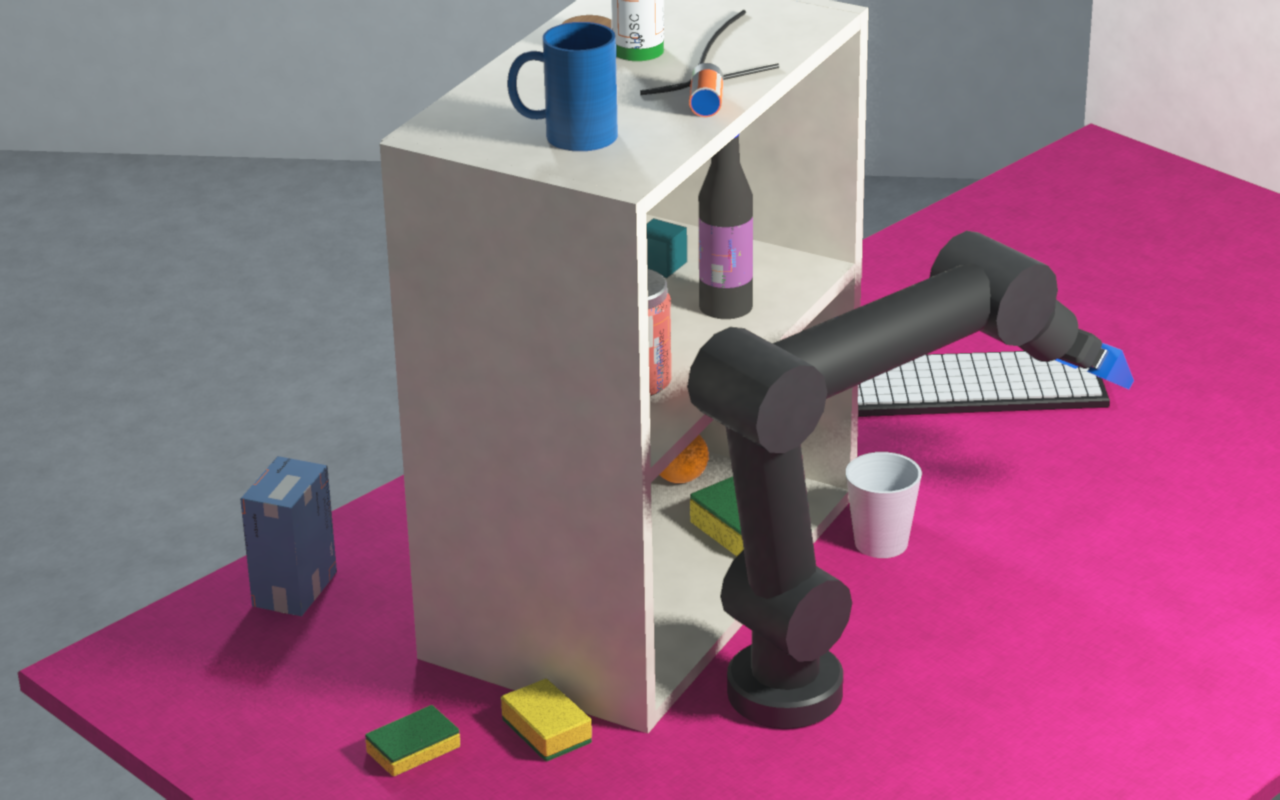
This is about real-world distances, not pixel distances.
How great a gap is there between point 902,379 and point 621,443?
853 mm

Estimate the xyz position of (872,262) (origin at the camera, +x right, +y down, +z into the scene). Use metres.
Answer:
(0.323, -0.191, 3.918)

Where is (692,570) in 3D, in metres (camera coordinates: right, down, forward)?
(0.061, 0.197, 3.252)

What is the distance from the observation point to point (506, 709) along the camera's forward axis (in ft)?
9.934

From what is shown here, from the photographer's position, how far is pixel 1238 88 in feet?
13.308

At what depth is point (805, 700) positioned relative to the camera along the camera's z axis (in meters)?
3.010

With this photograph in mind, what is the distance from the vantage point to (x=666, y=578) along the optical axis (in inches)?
127.54

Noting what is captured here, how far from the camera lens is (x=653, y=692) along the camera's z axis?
301.0cm

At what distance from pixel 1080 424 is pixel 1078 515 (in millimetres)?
208

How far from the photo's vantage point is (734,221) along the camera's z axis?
3065 millimetres

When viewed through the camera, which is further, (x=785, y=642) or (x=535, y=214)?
(x=785, y=642)

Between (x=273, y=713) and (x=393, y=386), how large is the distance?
7.482 ft

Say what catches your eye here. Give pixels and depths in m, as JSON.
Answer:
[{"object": "mug", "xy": [574, 86], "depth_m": 2.757}, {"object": "battery", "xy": [706, 90], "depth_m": 2.840}]

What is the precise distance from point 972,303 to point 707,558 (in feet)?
1.570

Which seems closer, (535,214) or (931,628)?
(535,214)

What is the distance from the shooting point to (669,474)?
11.102ft

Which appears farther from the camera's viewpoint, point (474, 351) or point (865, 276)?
point (865, 276)

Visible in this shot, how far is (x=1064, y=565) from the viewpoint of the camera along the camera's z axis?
3.278 m
